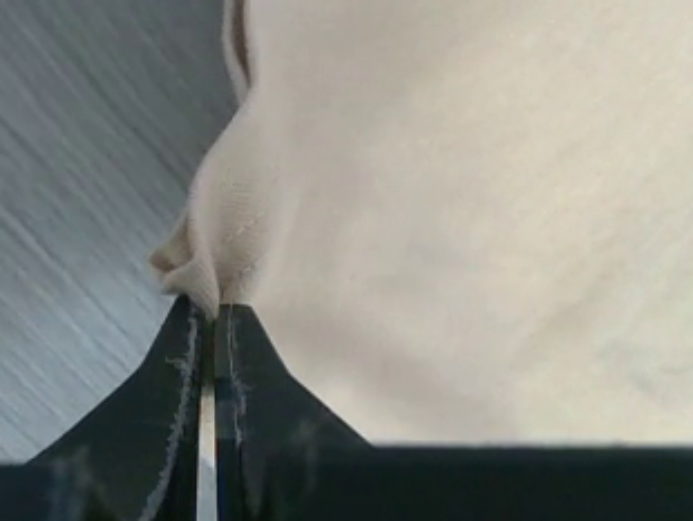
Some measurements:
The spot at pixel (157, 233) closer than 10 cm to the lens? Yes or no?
no

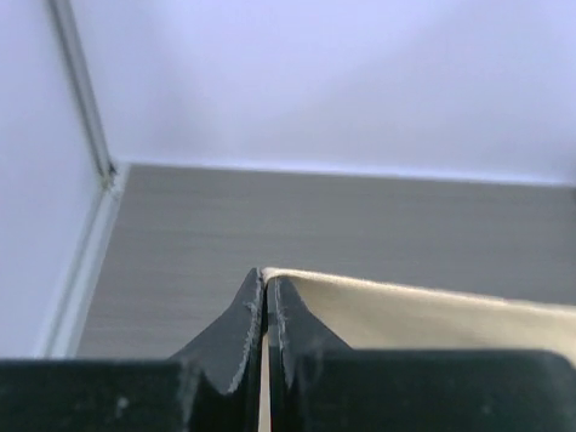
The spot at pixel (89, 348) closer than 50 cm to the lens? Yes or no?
no

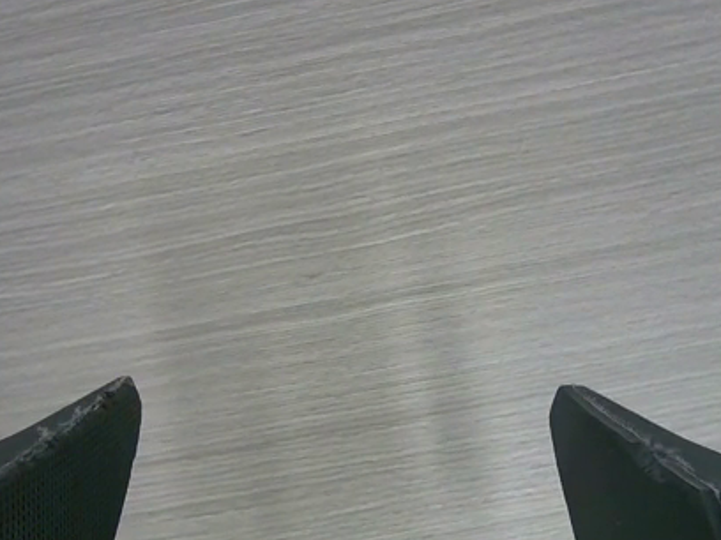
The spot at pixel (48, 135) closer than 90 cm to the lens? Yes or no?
yes

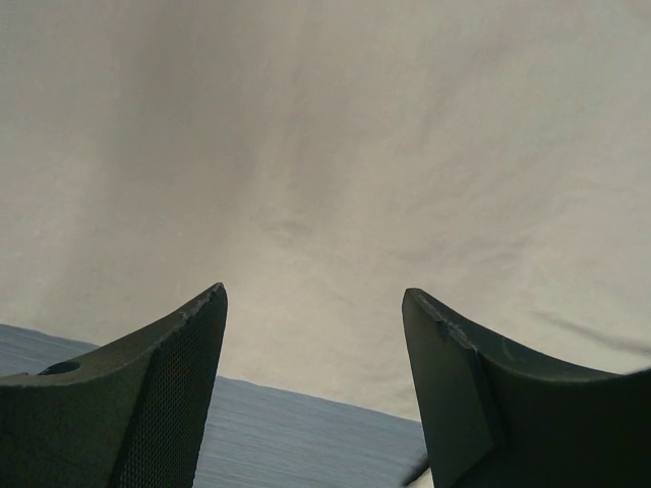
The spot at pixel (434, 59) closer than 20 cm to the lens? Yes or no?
no

